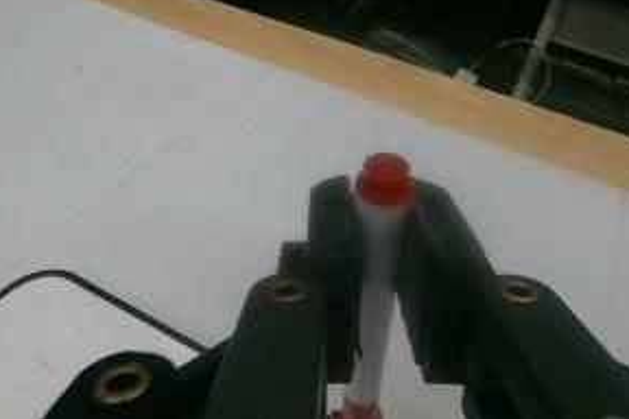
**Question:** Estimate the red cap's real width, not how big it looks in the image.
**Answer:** 10 millimetres

